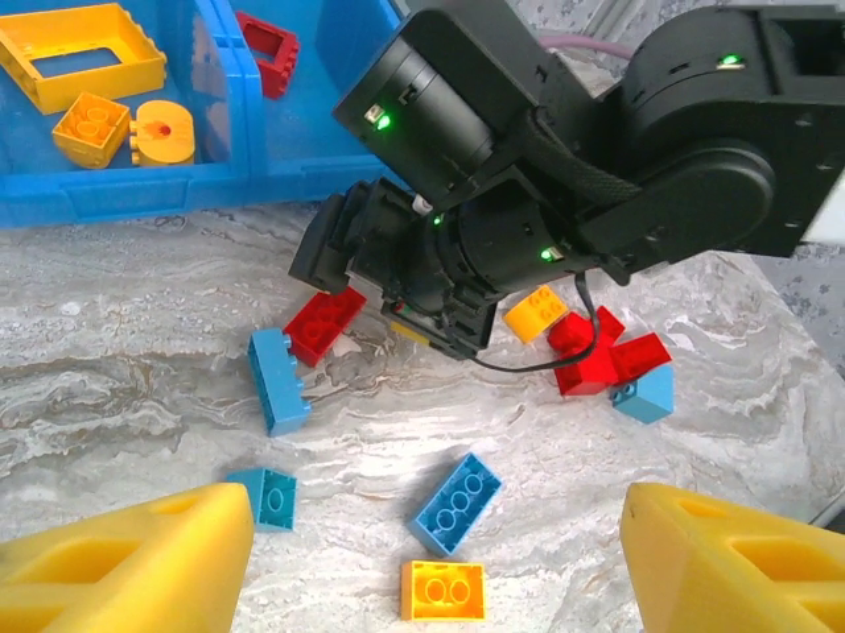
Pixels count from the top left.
The breadth of the blue brick at pixel (456,501) is about 0.03 metres.
Seen from the camera, the orange brick at pixel (441,591) lies at a depth of 0.31 metres.
The camera depth at the blue brick at pixel (456,501) is 0.35 metres.
Lengthwise, the blue brick at pixel (456,501) comes in at around 0.07 metres.
